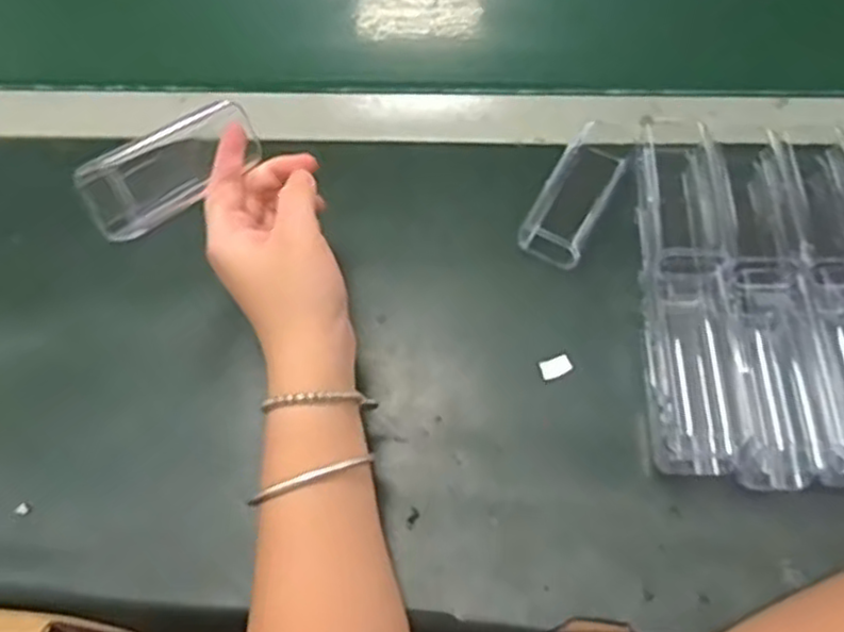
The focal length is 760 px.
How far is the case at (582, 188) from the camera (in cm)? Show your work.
Edge pixels: (596, 124), (526, 255)
Real span ~ 9.5 cm
Span in pixels = sqrt((596 - 526)**2 + (255 - 124)**2) = 149 px
Distance from the camera = focal length * real span / span in pixels = 760 * 9.5 / 149 = 48.5 cm
